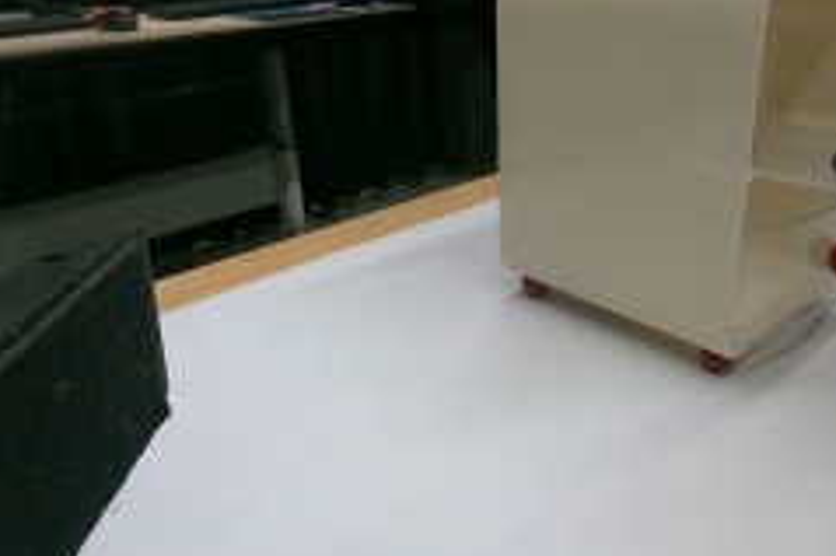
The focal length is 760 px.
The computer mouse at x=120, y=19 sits 1344 mm from the camera.
